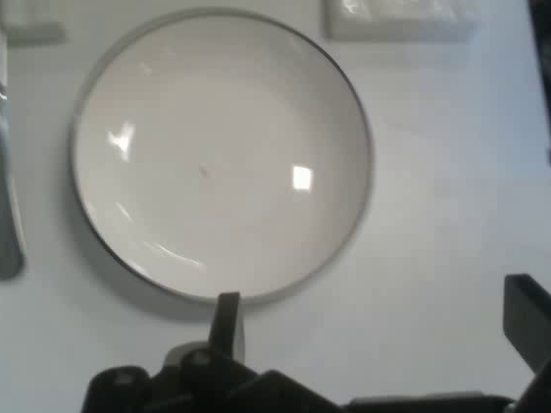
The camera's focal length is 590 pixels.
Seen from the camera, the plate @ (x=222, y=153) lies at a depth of 15.2 inches.
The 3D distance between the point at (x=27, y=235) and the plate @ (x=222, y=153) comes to 5.1 inches.
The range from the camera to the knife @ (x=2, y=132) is 14.8 inches.
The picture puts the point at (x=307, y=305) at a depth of 14.7 inches.
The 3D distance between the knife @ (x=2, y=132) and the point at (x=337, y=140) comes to 8.4 inches.
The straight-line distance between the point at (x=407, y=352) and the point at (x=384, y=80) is 7.3 inches.
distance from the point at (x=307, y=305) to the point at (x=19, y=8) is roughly 10.5 inches
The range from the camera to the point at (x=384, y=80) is 16.5 inches.
